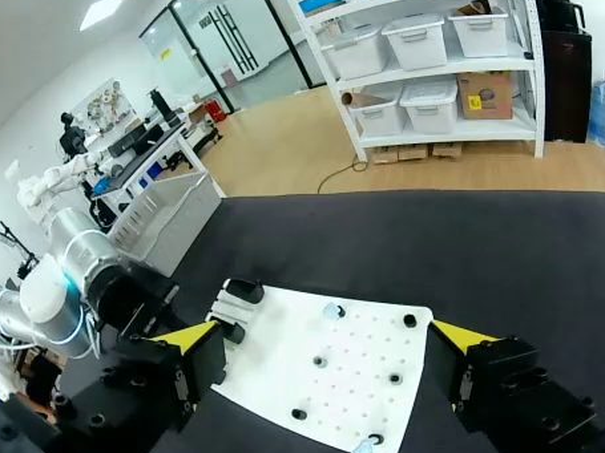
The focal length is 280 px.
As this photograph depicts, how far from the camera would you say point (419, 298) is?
0.884ft

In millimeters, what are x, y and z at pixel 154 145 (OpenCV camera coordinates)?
(-1090, -584, 1797)

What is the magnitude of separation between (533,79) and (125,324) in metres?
1.812

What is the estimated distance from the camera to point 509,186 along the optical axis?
1.152 meters

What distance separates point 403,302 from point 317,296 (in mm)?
102

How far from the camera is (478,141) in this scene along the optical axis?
145.9cm

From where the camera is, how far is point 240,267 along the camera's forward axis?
1.445ft

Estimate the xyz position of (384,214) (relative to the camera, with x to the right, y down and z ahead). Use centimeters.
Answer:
(11.3, -1.7, 37.6)

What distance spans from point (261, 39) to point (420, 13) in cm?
272.2

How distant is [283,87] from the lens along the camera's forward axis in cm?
369.3

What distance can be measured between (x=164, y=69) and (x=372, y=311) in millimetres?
5471

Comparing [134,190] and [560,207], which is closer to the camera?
[560,207]

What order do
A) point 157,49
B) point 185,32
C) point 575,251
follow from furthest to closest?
point 157,49
point 185,32
point 575,251

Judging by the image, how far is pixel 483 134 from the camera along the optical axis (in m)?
1.270

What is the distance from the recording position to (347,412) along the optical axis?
21.8 centimetres

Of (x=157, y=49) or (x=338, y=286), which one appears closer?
(x=338, y=286)

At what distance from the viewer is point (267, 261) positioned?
42.0 centimetres

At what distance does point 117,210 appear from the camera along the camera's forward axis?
8.235 feet

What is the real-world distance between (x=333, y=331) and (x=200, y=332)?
0.709ft

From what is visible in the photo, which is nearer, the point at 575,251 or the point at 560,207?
the point at 575,251

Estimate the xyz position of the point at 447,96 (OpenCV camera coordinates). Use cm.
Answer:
(75.6, -70.7, 124.5)

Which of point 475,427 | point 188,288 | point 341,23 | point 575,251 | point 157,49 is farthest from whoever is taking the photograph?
point 157,49

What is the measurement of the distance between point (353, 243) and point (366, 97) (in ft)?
4.667
